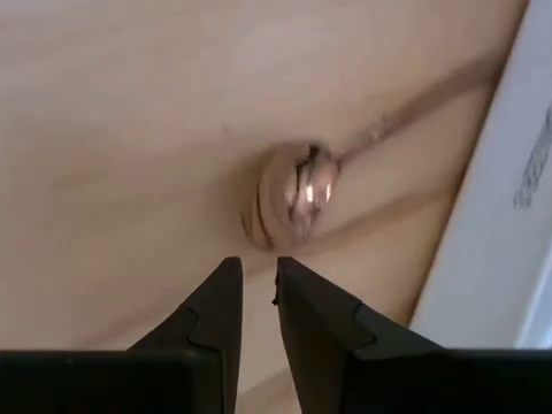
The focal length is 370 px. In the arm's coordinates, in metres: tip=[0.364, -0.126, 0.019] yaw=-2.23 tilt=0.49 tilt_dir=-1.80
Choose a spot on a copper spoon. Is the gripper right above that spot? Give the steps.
Copper spoon: pixel (293, 198)
Where the gripper would land: (221, 256)
Error right in the picture ≈ 0.018 m
Error up in the picture ≈ 0.021 m
Picture right, in the arm's axes = (cos(yaw), sin(yaw)) = (cos(-2.23), sin(-2.23)) = (-0.612, -0.790)
Picture up, in the arm's axes = (-sin(yaw), cos(yaw)) = (0.790, -0.612)
Move = error right × picture right + error up × picture up = 0.018 × (-0.612, -0.790) + 0.021 × (0.790, -0.612) = (0.006, -0.027) m
Target = tip + move = (0.364, -0.126) + (0.006, -0.027) = (0.370, -0.153) m
Length of the move = √(0.006² + (-0.027)²) = 0.028 m
Lined up (within 0.02 m)? 0.028 ≥ 0.02, so no
